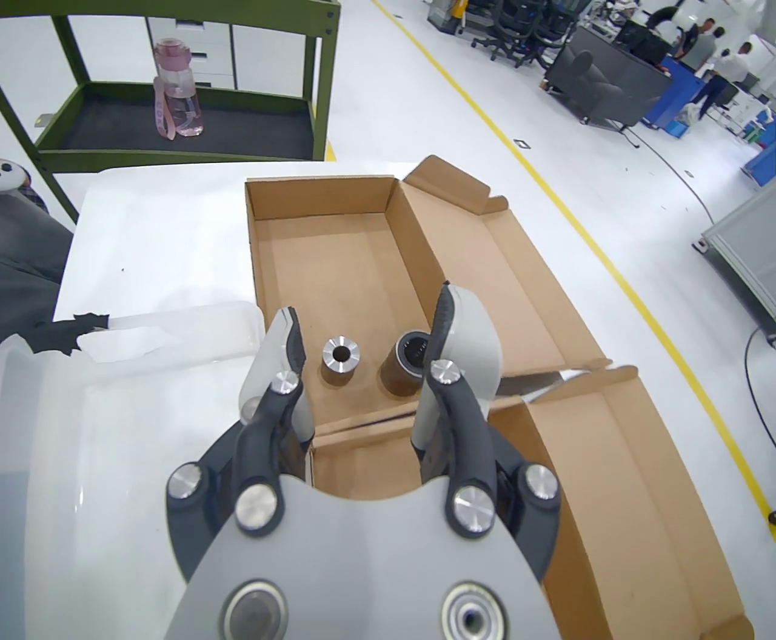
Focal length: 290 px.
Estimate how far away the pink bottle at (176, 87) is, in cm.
65.0
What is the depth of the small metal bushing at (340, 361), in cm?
29.8
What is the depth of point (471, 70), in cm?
271.8
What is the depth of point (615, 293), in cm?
143.0
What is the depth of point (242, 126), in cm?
82.0
